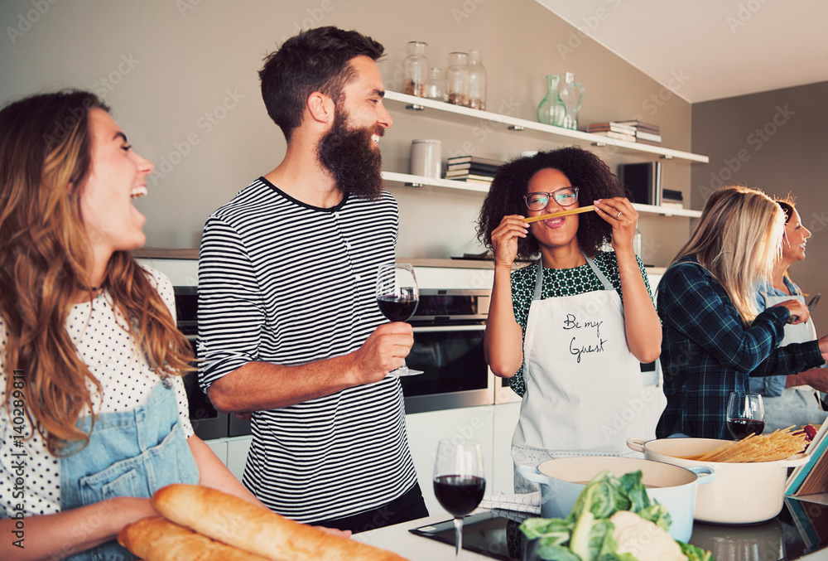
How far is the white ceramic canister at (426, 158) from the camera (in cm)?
356.2
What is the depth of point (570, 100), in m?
4.25
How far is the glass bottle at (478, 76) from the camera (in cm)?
375.2
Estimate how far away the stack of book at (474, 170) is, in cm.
371.1
